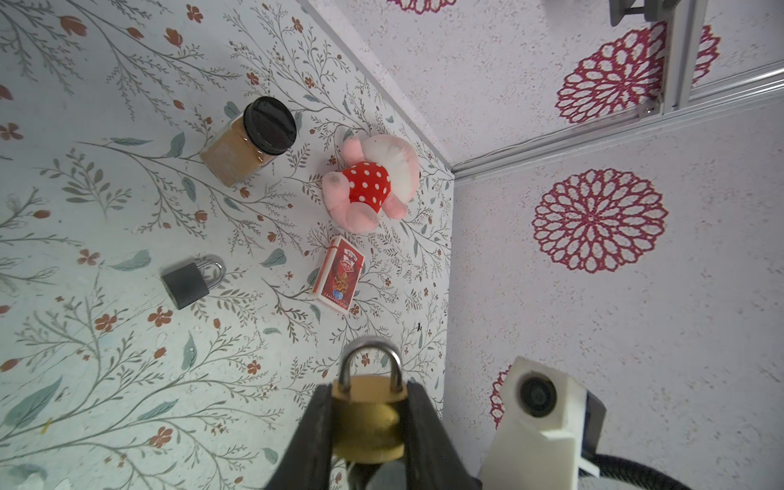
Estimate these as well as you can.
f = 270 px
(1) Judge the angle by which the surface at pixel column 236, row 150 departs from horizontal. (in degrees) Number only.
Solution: 87
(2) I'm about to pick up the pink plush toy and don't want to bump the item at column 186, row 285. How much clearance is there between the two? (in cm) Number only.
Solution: 14
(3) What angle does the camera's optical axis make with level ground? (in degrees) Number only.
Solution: 37
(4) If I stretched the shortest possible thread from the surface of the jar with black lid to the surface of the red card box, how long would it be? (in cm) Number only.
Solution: 14
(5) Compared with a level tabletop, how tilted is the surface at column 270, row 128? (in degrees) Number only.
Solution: 7
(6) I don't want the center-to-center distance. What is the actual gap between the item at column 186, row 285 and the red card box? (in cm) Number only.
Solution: 11
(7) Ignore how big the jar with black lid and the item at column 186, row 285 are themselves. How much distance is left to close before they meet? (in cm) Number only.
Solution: 7
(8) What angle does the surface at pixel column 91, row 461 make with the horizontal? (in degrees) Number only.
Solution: 0
